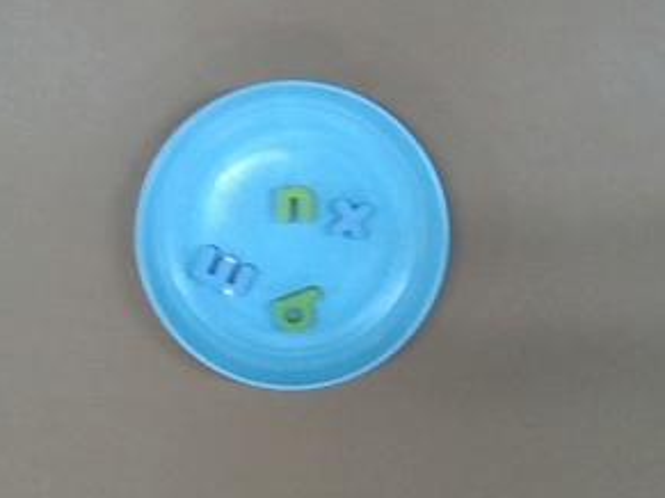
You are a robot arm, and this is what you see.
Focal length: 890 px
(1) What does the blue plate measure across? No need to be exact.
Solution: About 20 cm
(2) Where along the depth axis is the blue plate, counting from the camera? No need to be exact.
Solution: About 59 cm
